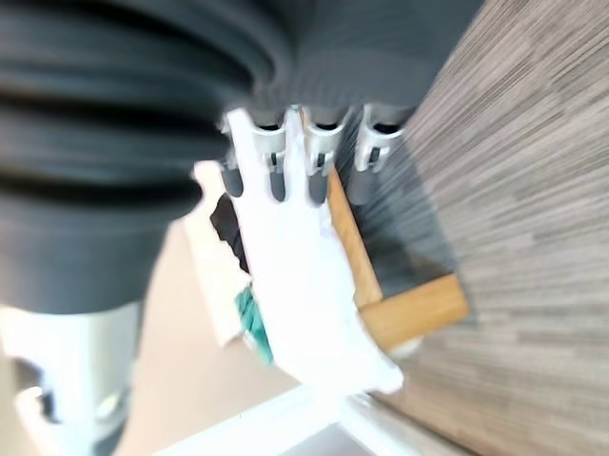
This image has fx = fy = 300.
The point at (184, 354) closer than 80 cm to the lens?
No
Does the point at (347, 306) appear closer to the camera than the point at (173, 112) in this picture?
No
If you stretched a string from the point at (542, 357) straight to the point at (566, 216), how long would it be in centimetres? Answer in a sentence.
The vector from the point at (542, 357) to the point at (566, 216) has a length of 36.9 cm.
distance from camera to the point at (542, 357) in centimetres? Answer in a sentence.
The point at (542, 357) appears at a camera distance of 73.9 cm.
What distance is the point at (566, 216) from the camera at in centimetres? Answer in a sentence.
The range from the camera to the point at (566, 216) is 60.7 cm.
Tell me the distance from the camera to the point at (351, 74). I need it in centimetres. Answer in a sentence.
In camera coordinates, the point at (351, 74) has a depth of 7.7 cm.
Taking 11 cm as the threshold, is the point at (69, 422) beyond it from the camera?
Yes
